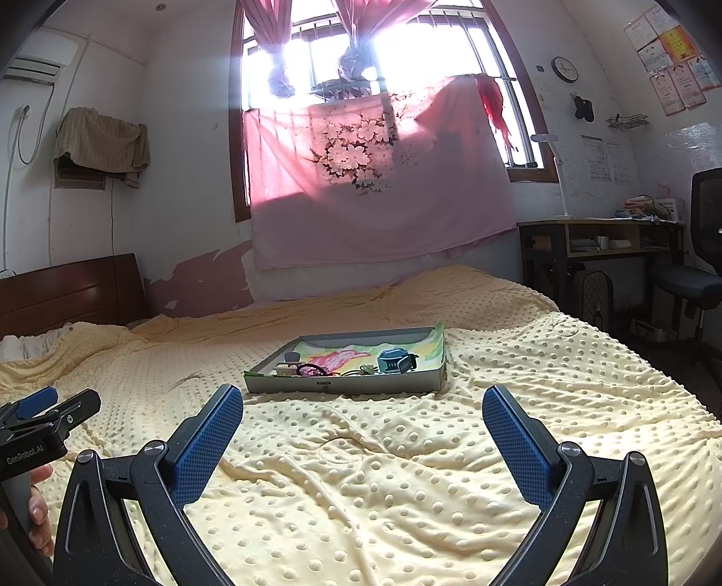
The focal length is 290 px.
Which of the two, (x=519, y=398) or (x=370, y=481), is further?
(x=519, y=398)

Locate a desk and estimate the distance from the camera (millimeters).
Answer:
(599, 239), 912 millimeters

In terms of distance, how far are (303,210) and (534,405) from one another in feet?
4.322

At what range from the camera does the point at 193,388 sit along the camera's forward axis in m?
0.501

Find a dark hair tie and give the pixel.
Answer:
(309, 369)

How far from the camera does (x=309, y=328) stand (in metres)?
1.039

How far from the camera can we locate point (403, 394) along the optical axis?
38.5cm

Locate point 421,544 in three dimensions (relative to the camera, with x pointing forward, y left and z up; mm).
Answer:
(153, -48, -195)

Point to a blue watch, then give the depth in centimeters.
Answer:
(395, 362), 43.4 centimeters

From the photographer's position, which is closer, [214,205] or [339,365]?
[339,365]

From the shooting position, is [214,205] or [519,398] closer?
[519,398]

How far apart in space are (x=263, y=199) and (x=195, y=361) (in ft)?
3.271

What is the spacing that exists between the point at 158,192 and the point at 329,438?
1925 mm

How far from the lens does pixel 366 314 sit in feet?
3.688

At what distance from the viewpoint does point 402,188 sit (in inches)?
51.02

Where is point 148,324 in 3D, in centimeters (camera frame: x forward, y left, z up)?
(120.1, 113.2, -15.2)

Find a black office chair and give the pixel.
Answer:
(699, 275)

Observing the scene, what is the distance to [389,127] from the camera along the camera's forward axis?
1.267 metres

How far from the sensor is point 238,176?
139.0 centimetres

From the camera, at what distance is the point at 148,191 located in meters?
1.454

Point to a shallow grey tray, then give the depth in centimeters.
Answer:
[344,387], 41.9 centimeters

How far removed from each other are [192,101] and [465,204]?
1837 mm
